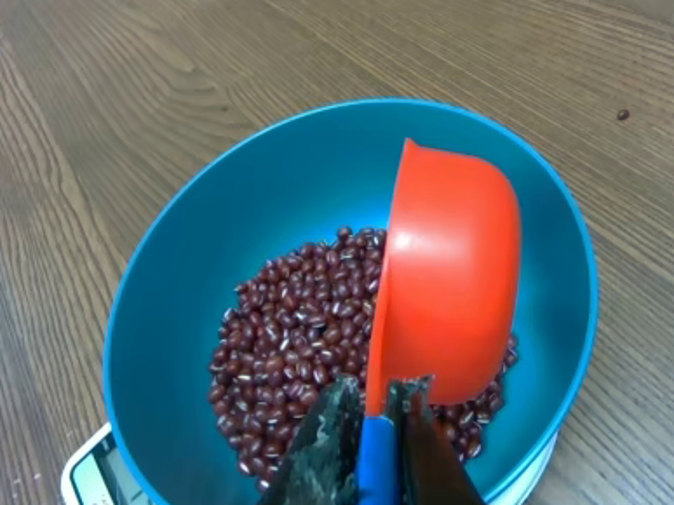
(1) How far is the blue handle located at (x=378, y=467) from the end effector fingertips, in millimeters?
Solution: 26
